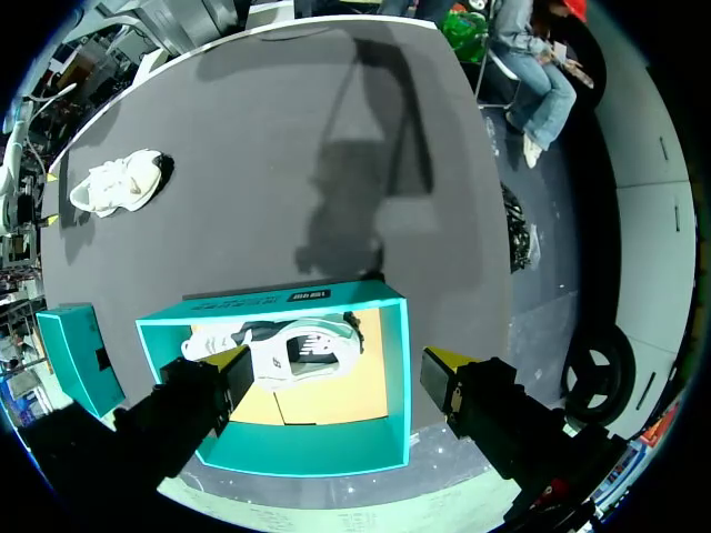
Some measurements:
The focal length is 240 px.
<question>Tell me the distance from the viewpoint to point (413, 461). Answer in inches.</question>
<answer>Depth: 50.9 inches.</answer>
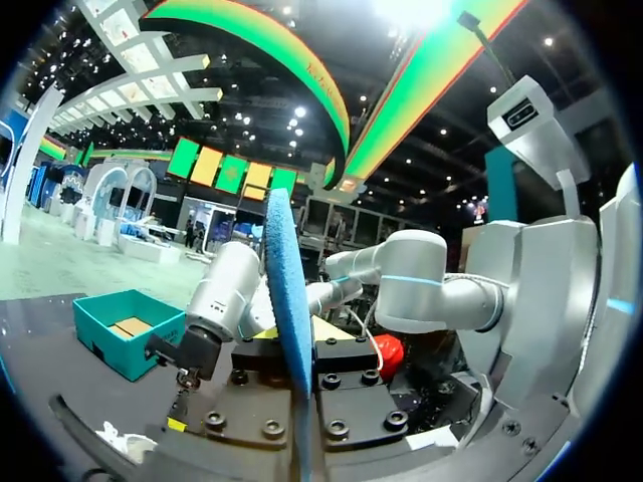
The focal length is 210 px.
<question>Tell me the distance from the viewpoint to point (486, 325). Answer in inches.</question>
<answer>Depth: 13.0 inches.</answer>
